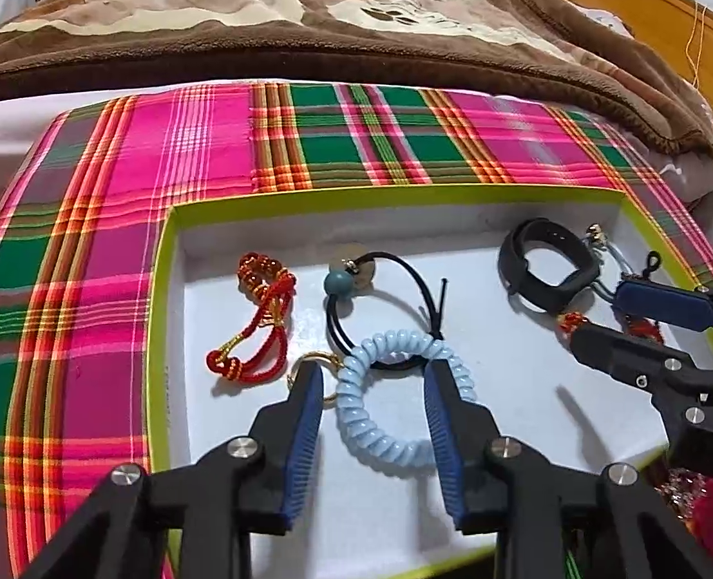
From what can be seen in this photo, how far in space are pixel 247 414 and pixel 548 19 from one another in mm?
1392

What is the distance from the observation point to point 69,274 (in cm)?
16.1

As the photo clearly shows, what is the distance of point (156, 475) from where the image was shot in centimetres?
7.5

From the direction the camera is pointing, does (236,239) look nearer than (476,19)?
Yes

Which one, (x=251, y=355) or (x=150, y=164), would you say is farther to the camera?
(x=150, y=164)

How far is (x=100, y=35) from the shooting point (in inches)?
17.24

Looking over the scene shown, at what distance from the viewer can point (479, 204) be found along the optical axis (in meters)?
0.198

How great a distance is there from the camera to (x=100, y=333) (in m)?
0.148

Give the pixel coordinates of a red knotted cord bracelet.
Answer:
[256, 326]

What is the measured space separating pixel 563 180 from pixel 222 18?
608 mm

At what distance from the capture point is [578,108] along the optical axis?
48.0 cm

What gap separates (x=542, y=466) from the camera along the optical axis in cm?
7.1

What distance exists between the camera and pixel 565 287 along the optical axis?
0.571 ft

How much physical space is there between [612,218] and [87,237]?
0.327 m

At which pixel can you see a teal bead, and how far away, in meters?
(339, 283), 0.168 meters

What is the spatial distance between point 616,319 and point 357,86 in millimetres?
266

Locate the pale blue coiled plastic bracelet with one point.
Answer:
(399, 400)

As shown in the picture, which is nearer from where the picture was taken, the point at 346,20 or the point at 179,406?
the point at 179,406

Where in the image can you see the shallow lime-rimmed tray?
[165, 342]

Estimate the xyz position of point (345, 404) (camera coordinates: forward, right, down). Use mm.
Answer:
(137, -4, 41)

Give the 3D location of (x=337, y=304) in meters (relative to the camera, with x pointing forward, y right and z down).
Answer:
(0.173, -0.008, 0.007)
